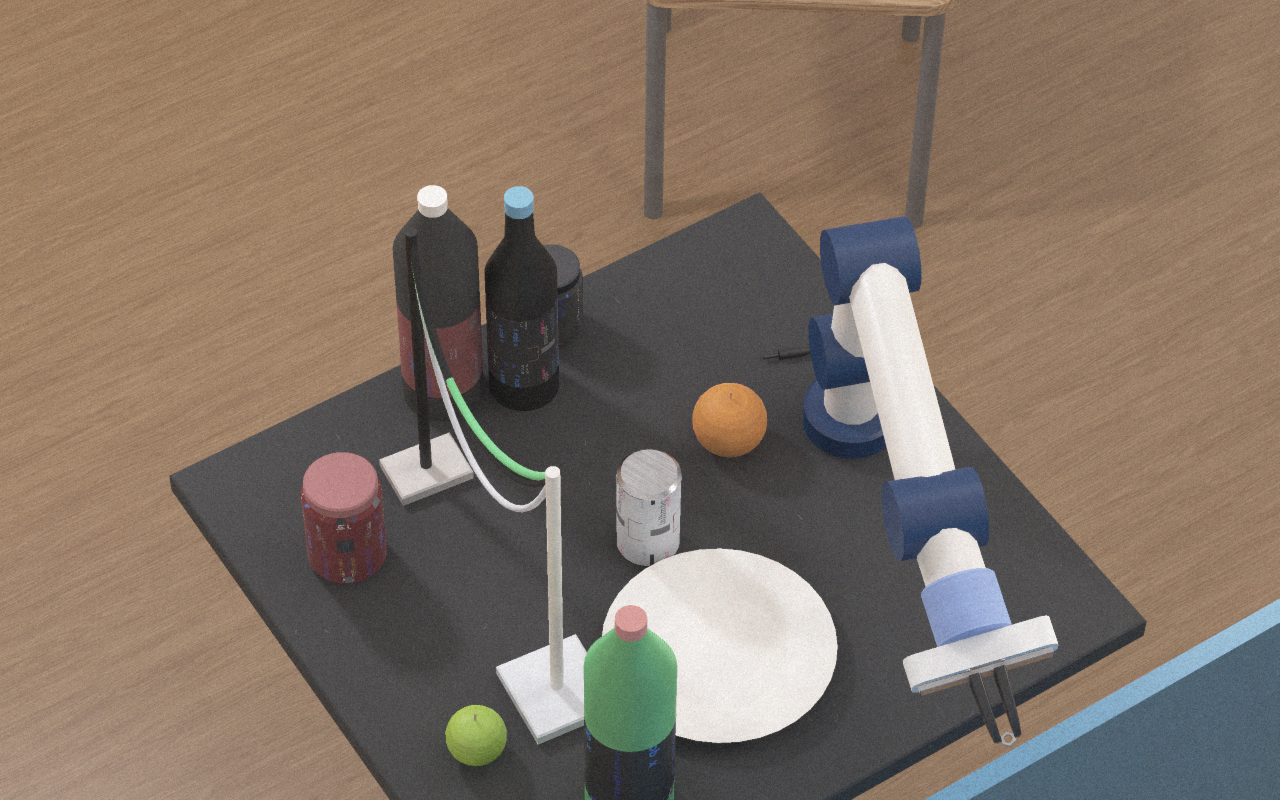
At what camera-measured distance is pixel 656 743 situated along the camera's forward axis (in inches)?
127.82

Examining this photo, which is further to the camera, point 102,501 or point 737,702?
point 102,501

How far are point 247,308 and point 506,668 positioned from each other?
1529 mm

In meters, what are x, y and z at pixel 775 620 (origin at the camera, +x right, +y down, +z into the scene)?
(0.139, 0.227, 3.524)

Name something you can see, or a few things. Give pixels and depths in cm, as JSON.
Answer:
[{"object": "bottle", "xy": [630, 712], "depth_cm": 319.2}, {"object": "plate", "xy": [736, 640], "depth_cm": 350.9}]

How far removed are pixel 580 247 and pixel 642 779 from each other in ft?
5.84

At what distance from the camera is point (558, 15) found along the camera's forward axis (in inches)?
207.08

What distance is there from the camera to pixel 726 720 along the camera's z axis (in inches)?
135.42

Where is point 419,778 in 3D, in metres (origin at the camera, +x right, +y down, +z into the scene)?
(-0.219, 0.376, 3.406)

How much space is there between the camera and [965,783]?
2887 mm

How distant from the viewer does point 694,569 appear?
11.655 feet

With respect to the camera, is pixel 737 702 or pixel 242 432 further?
pixel 242 432

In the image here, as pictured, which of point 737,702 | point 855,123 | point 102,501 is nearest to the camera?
point 737,702

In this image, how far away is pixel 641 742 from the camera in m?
3.23

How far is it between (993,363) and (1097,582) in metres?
1.29

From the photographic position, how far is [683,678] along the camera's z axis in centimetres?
347.9

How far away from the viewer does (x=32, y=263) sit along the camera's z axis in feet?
16.19

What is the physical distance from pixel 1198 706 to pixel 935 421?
1.473 ft
